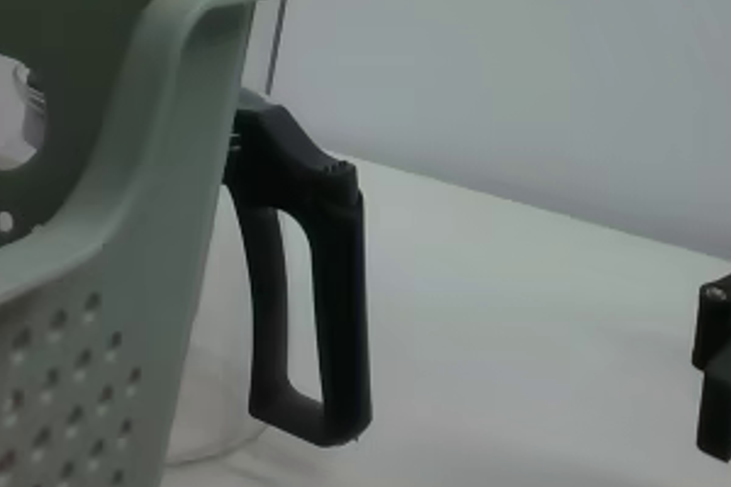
Let me know the length of the black handle seen at (276, 171). [cm] Format: JSON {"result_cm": 10.7}
How far off is the black handle seen at (276, 171) from whoever took this picture? [cm] Format: JSON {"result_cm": 46.2}
